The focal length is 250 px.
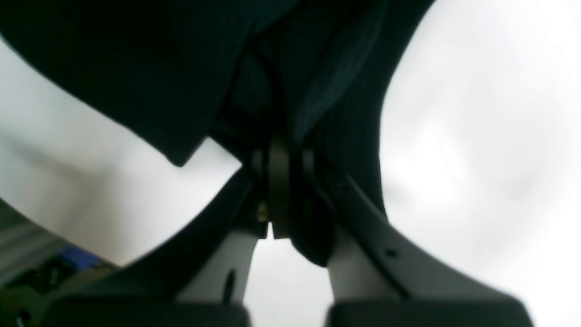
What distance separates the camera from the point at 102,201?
17.8 centimetres

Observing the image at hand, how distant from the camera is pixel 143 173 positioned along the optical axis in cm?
17.0

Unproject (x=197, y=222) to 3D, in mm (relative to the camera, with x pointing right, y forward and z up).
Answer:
(-25, 68, -16)

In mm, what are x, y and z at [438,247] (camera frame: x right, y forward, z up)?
(97, 164, -55)

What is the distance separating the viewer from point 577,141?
139 millimetres

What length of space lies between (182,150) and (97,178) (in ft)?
0.247

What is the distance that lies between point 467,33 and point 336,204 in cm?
12.7

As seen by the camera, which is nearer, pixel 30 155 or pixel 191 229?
pixel 191 229

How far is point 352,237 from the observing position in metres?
0.065

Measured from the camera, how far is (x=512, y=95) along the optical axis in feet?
0.450

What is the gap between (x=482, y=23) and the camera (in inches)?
5.13

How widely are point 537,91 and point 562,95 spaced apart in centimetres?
1.4

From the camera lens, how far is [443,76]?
13.9cm

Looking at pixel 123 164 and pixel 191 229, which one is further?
pixel 123 164

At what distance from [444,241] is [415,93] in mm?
98

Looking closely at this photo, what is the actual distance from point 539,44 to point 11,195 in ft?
1.178

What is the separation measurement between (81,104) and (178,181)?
8.0 centimetres

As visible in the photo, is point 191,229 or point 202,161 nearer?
point 191,229

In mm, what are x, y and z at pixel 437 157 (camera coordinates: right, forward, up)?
(88, 150, 4)

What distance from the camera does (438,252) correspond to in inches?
6.48

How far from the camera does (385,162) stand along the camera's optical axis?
15.4cm
